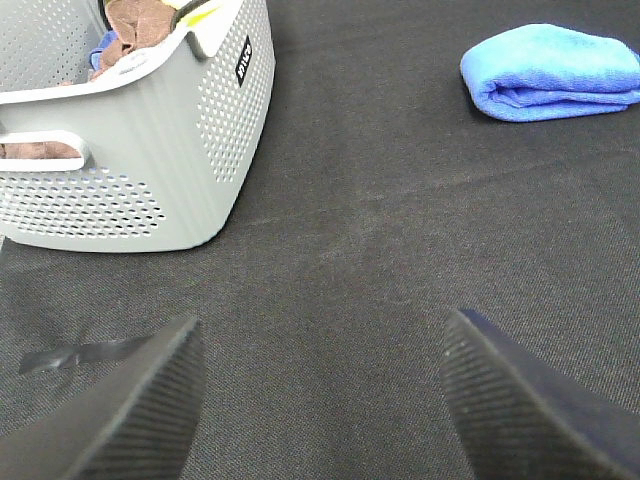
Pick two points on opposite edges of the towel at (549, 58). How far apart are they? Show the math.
Physical size ≈ 10.1 cm
Endpoints: (546, 24), (555, 118)
Apparent size = √((555 − 546)² + (118 − 24)²) = 94 px
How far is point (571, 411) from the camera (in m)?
0.07
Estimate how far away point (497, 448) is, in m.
0.09
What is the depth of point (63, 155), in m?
0.36
